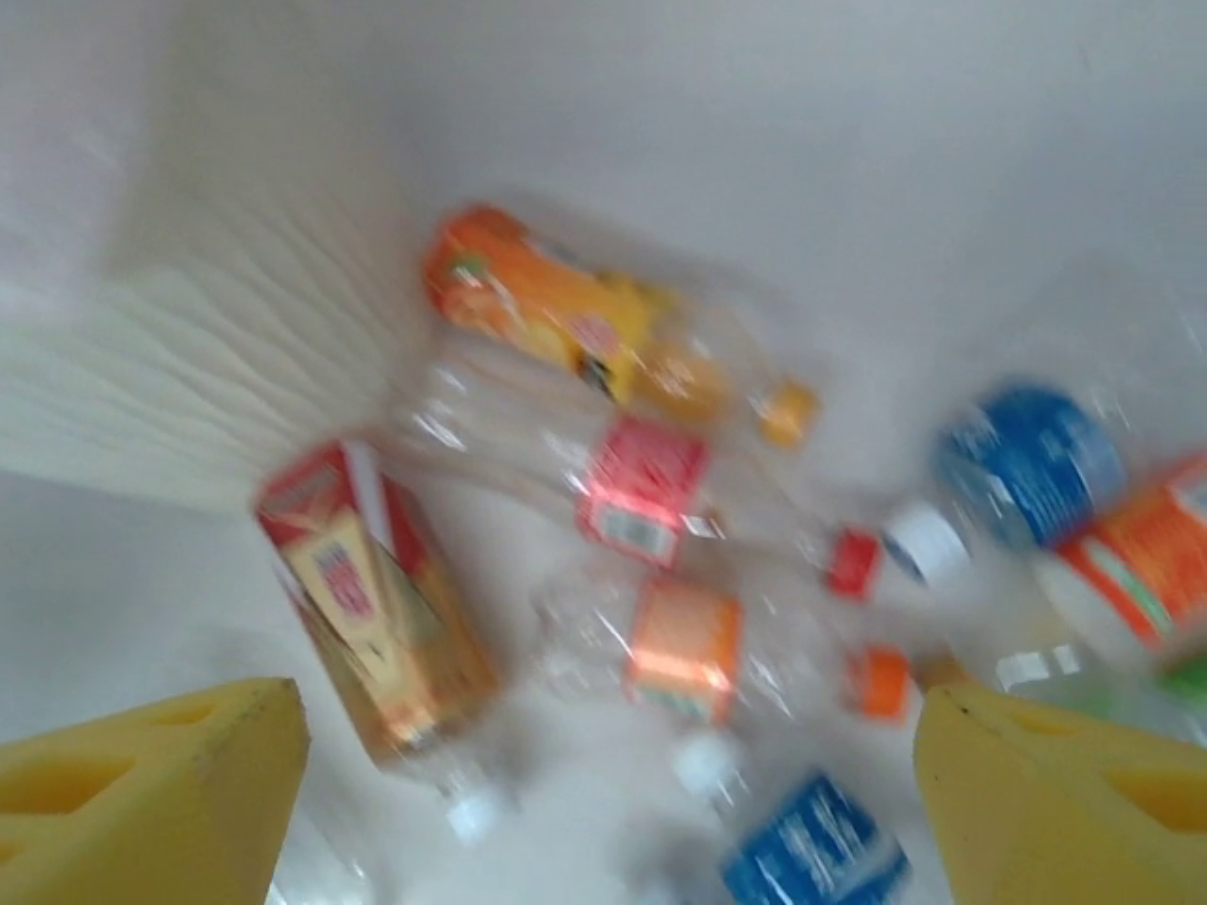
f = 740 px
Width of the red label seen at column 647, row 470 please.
about 4.8 centimetres

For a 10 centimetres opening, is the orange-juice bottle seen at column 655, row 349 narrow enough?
yep

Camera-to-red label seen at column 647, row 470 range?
about 31.8 centimetres

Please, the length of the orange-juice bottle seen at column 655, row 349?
about 20.2 centimetres

